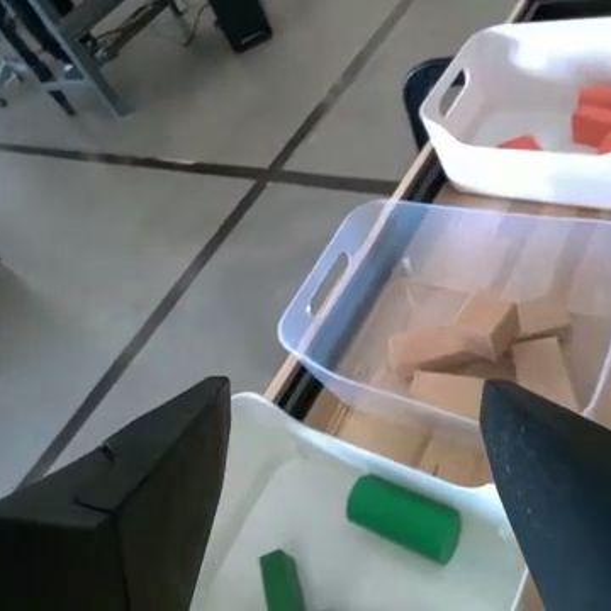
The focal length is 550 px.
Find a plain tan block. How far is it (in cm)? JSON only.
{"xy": [487, 316], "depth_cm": 35.1}
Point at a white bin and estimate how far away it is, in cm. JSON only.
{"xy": [525, 61], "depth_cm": 50.6}
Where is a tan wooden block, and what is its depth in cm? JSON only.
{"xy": [537, 355], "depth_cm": 35.6}
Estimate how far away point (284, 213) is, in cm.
216.1
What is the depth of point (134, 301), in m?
2.158
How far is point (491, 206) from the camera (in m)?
0.478
